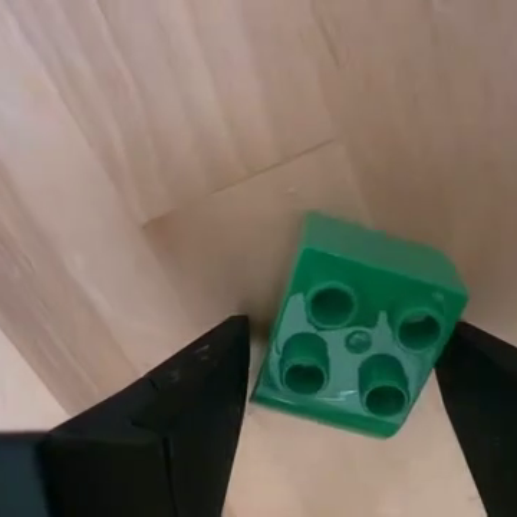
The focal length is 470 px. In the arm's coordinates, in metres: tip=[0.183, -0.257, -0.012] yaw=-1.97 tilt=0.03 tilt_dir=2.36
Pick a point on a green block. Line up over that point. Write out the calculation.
Green block: at (359, 329)
Where the gripper would land: (340, 344)
Offset right in the picture ~ 0.002 m
Offset up in the picture ~ 0.014 m
Picture right, in the arm's axes = (cos(yaw), sin(yaw)) = (cos(-1.97), sin(-1.97)) = (-0.389, -0.921)
Picture up, in the arm's axes = (-sin(yaw), cos(yaw)) = (0.921, -0.389)
Move = offset right * picture right + offset up * picture up = 0.002 * (-0.389, -0.921) + 0.014 * (0.921, -0.389) = (0.012, -0.007) m
Target = tip + move = (0.183, -0.257) + (0.012, -0.007) = (0.195, -0.264) m
Length of the move = sqrt(0.012**2 + (-0.007)**2) = 0.014 m
Lined up to begin with (within 0.02 m)? 0.014 < 0.02, so yes
